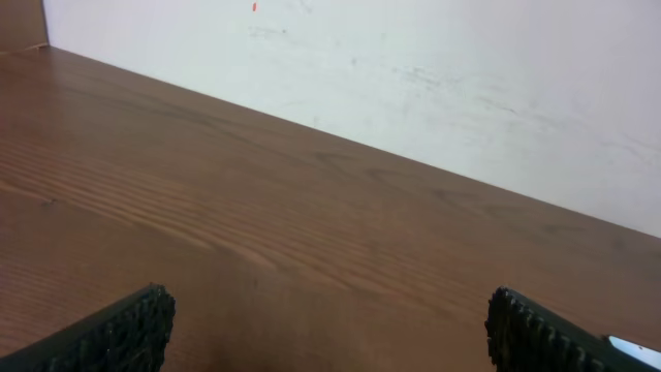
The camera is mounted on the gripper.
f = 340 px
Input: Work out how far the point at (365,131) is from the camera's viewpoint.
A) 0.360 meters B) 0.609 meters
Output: B
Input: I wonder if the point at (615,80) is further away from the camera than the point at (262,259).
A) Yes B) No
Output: A
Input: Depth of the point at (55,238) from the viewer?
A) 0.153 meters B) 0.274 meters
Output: B
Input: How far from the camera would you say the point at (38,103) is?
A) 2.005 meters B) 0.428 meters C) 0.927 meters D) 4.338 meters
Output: B
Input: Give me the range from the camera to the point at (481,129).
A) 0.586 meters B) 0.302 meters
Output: A
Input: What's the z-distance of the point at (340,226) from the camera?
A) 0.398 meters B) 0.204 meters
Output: A
